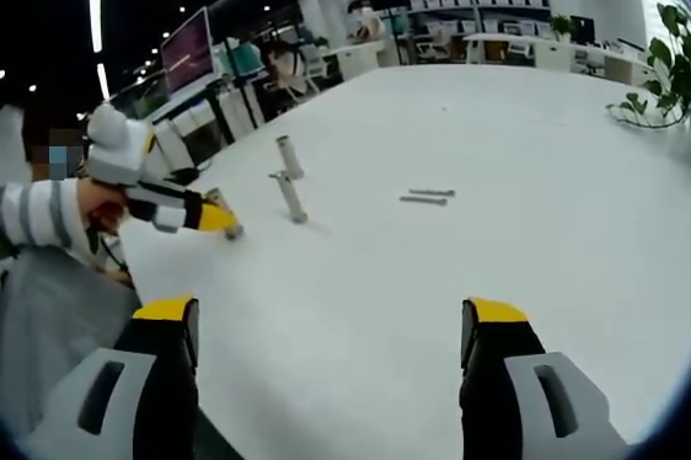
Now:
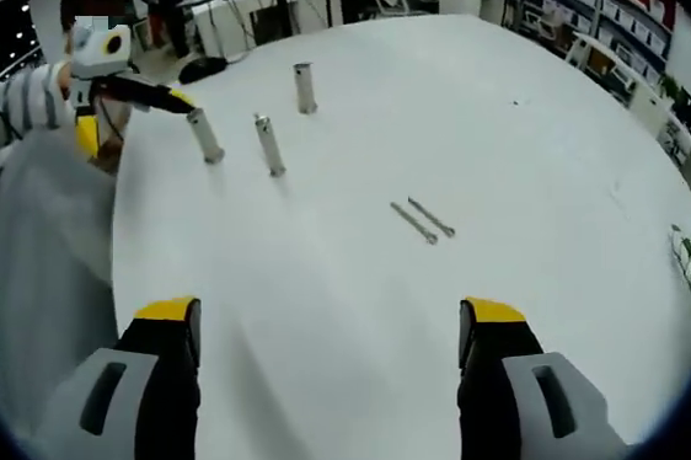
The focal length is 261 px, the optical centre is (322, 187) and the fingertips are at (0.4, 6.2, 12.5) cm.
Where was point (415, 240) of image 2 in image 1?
[429, 209]
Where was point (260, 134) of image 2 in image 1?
[281, 186]
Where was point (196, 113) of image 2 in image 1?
[216, 197]
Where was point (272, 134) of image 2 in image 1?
[292, 184]
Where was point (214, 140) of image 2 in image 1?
[234, 218]
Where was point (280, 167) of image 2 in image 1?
[303, 214]
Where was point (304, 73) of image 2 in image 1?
[286, 143]
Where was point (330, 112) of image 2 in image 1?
[315, 171]
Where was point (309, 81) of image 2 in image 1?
[292, 150]
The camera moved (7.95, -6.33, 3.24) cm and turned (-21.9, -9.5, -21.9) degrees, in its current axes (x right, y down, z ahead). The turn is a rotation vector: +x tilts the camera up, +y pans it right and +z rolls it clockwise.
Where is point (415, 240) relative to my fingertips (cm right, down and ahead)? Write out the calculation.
Match in image 1: (429, 209)
Lens distortion: small
Corrected for the turn = (429, 209) rotated by (21.9, 9.5, 21.9) degrees = (486, 159)
Shift in y = 159 − 240 = -81 px
Pixels from centre = 159 − 187 = -28 px
Depth = (focal length × move down − pixels from centre × move ahead) ÷ shift = (261 × (-6.33) − (-28) × 3.24) ÷ (-81) = (-1652.13 − (-90.72)) ÷ (-81) = -1561.41 ÷ (-81) = 19.3 cm
Right of the camera ≈ 7.3 cm
Down from the camera ≈ 4.2 cm
From the fingertips = (right, down, depth) − fingertips = (7.3, 4.2, 19.3) − (0.4, 6.2, 12.5) = (6.9, -2.0, 6.8) cm
Between the fingers? no
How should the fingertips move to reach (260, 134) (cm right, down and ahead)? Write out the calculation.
Match in image 1: (281, 186)
Lens distortion: small
Corrected for the turn = (281, 186) rotated by (21.9, 9.5, 21.9) degrees = (346, 75)
Shift in x = 346 − 260 = 86 px
Pixels from centre = 346 − 322 = 24 px
Depth = (focal length × move right − pixels from centre × move ahead) ÷ shift = (261 × 7.95 − 24 × 3.24) ÷ 86 = (2074.95 − 77.76) ÷ 86 = 1997.19 ÷ 86 = 23.2 cm
Right of the camera ≈ -5.7 cm
Down from the camera ≈ -4.8 cm
From the fingertips = (right, down, depth) − fingertips = (-5.7, -4.8, 23.2) − (0.4, 6.2, 12.5) = (-6.1, -11.0, 10.7) cm
Between the fingers? no
